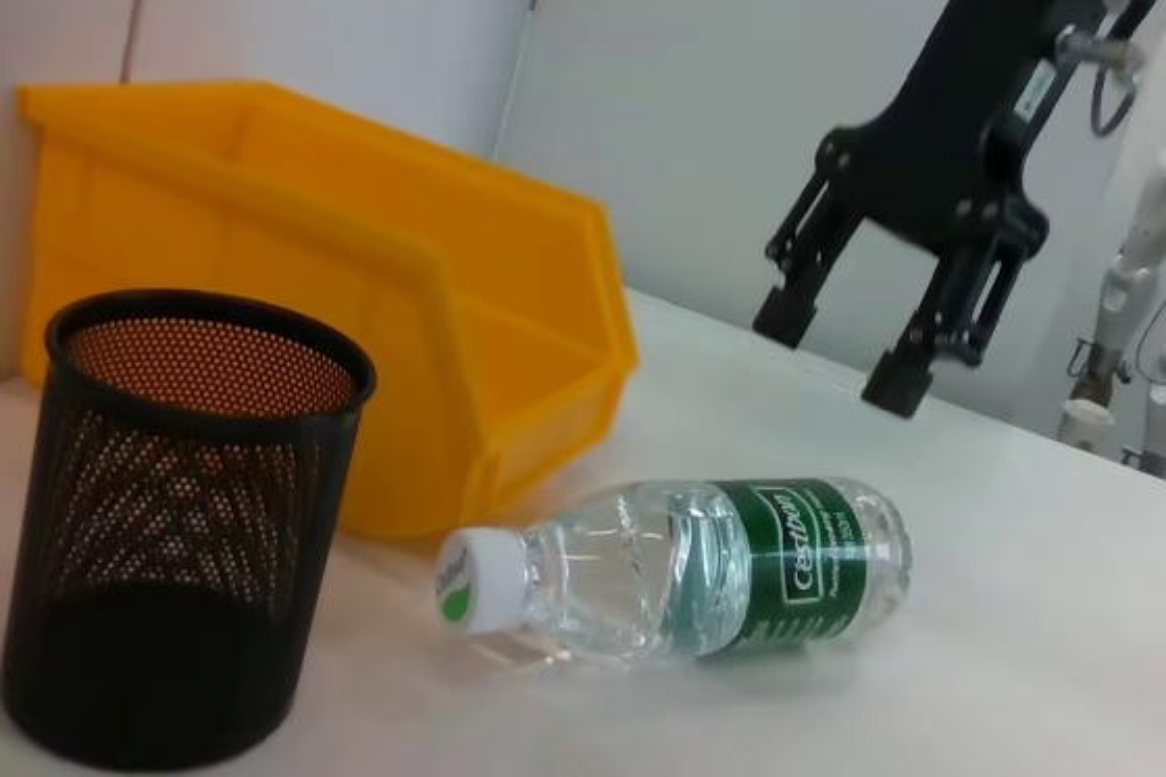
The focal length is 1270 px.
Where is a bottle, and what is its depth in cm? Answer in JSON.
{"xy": [679, 567], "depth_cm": 41.8}
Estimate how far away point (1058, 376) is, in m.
2.597
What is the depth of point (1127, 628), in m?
0.581
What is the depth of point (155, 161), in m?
0.452
